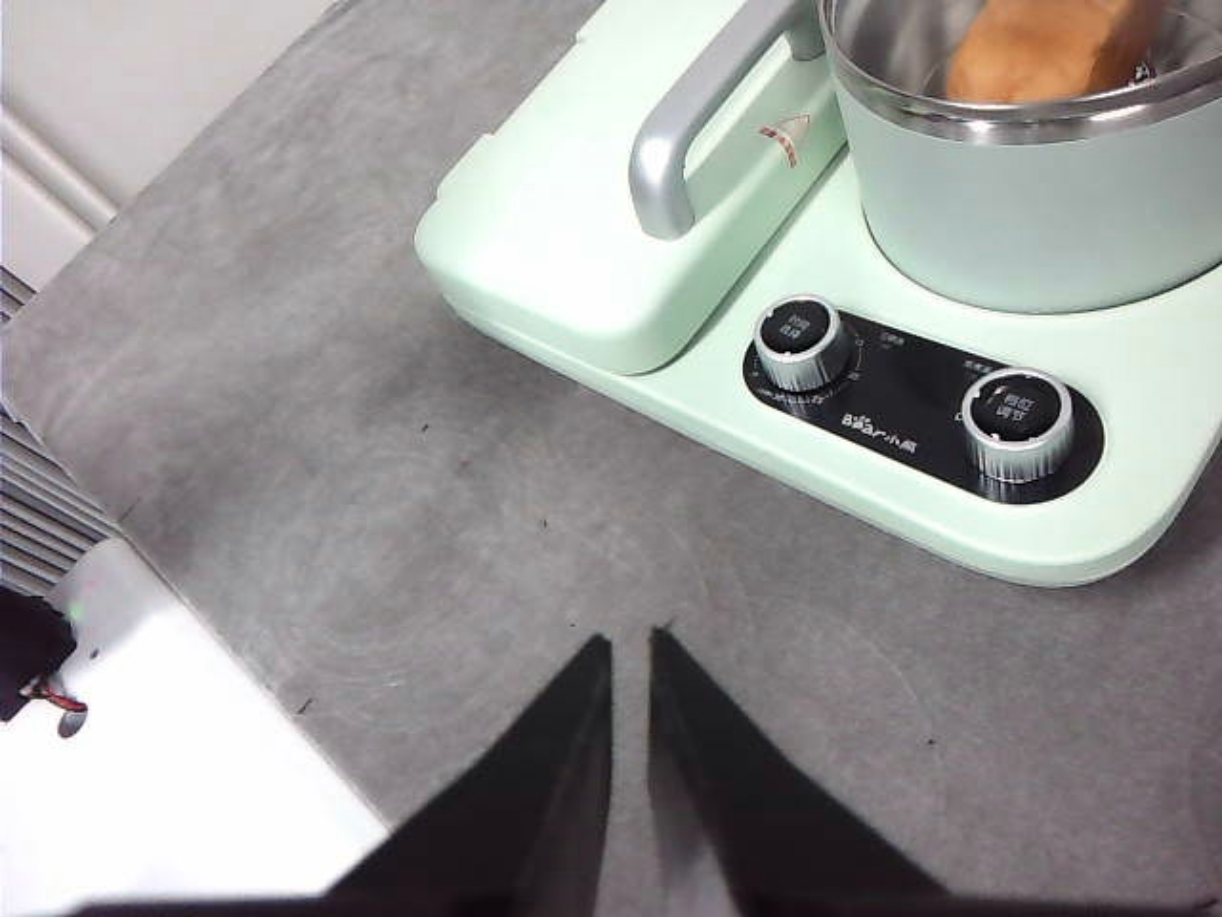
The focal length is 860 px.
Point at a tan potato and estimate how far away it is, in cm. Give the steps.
Position in the image: (1028, 48)
Edge pixels: (959, 51), (1148, 51)
Apparent size = 1148 - 959 = 189 px
True size: about 6.0 cm
Depth = focal length * true size / apparent size = 860 * 6.0 / 189 = 27.3 cm
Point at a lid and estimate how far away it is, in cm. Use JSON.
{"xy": [531, 243], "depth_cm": 39.6}
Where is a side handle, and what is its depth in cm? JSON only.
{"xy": [701, 90], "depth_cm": 34.2}
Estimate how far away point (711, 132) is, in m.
0.363
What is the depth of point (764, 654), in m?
0.345
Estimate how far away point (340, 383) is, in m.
0.537
